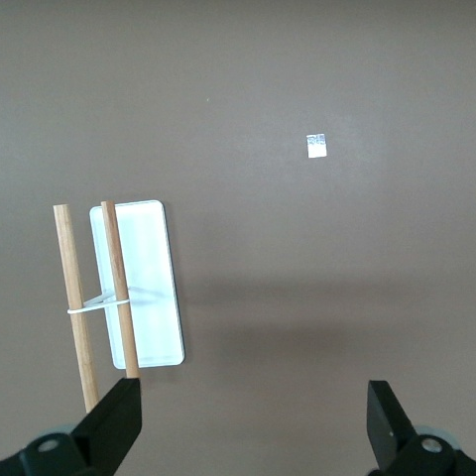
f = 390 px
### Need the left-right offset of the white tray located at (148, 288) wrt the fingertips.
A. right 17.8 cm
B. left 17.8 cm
B

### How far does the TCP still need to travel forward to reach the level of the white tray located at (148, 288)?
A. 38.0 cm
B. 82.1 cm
A

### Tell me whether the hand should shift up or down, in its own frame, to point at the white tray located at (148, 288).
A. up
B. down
B

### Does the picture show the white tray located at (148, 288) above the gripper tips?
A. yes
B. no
A

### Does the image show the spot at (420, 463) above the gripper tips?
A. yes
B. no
B

